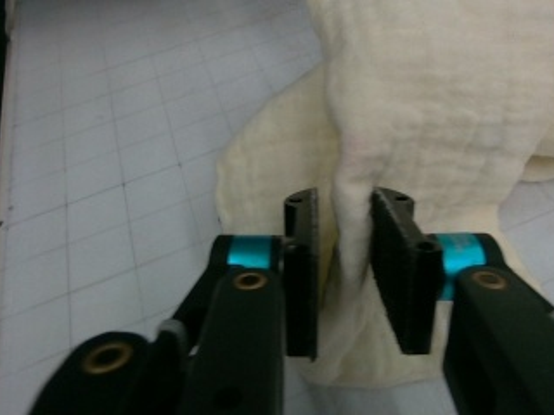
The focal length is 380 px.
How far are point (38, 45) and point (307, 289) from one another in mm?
229

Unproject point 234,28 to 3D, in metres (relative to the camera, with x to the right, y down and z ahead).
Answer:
(-0.022, -0.096, 0.203)

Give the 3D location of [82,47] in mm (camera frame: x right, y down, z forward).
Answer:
(-106, -88, 213)

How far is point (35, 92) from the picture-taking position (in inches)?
7.80

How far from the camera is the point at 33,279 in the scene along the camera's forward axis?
0.459 ft

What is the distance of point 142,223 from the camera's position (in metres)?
0.145

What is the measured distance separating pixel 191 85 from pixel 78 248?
8.9 centimetres

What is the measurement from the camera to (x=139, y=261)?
13.7 centimetres

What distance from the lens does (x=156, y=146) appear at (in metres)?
0.165

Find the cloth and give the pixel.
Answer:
(442,111)

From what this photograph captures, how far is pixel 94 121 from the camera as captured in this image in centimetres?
17.9

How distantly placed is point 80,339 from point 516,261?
0.463ft

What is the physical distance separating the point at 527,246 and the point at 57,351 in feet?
0.506

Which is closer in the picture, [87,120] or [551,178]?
[551,178]

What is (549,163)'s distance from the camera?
0.126 metres

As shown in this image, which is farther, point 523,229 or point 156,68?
point 156,68

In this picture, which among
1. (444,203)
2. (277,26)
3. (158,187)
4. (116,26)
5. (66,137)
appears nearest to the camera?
(444,203)

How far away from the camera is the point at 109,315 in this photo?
0.420ft
